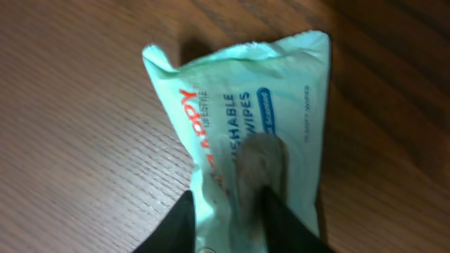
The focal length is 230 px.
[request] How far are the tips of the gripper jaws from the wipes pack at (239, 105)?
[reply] It measures 0.044 metres.
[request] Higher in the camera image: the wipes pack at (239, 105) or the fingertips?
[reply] In the camera image, the wipes pack at (239, 105) appears higher than the fingertips.
